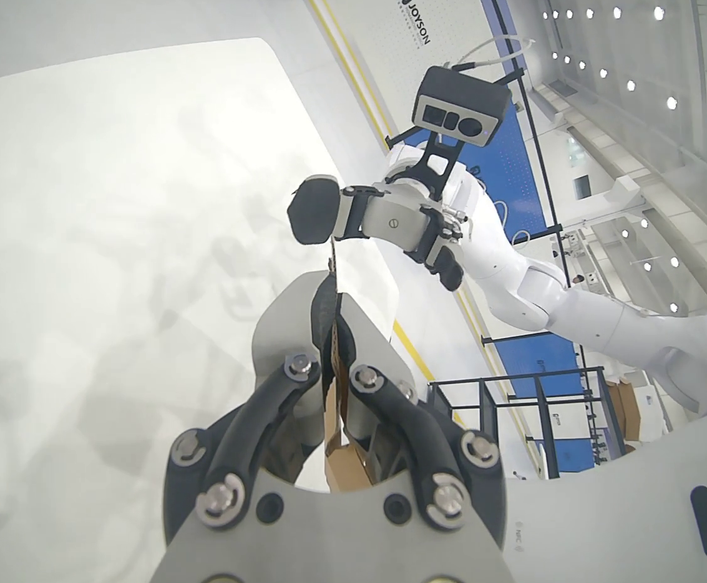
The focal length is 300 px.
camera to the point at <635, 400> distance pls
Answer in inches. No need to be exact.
57 inches

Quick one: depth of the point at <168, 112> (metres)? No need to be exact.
0.31 metres

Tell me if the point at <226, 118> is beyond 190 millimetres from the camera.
yes

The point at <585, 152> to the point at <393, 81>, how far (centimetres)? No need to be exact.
451 centimetres

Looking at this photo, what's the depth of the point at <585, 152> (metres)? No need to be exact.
5.10 metres

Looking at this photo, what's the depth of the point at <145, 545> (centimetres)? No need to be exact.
20 centimetres

